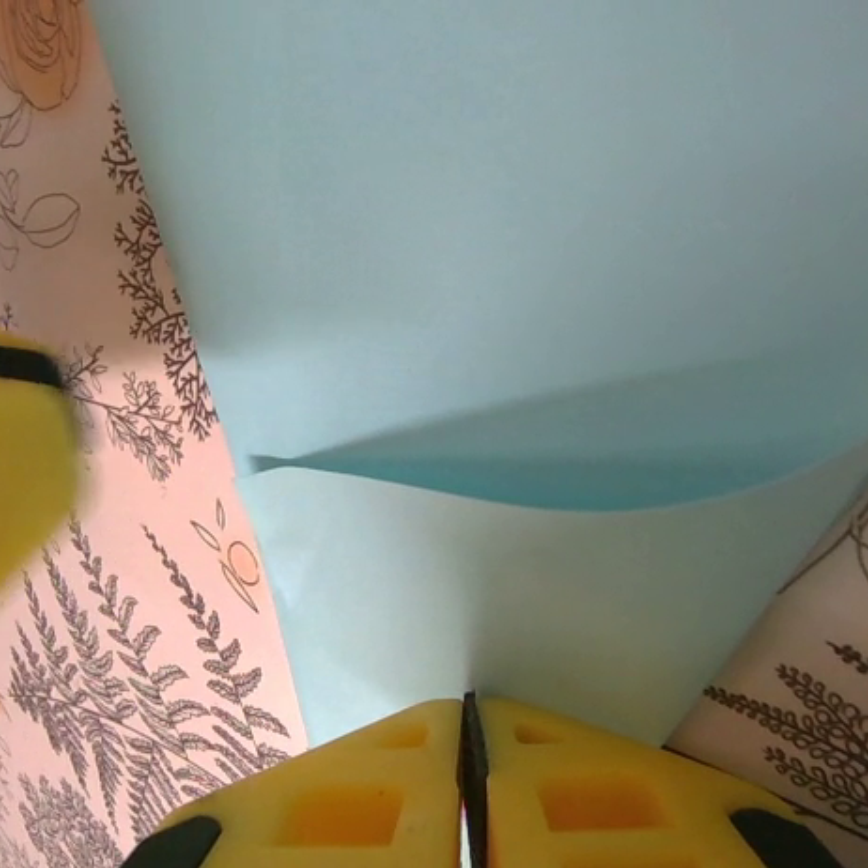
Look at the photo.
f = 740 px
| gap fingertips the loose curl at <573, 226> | 6.2 centimetres |
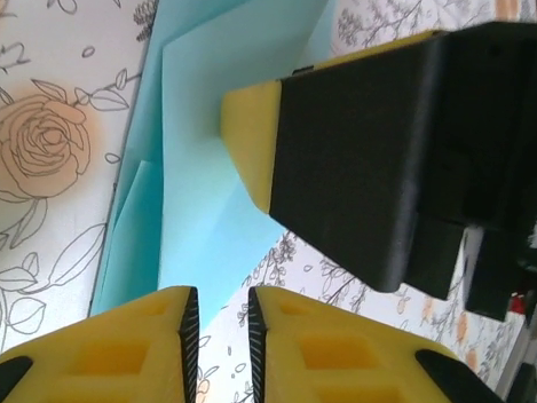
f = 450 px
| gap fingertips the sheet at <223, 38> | 9.5 centimetres |
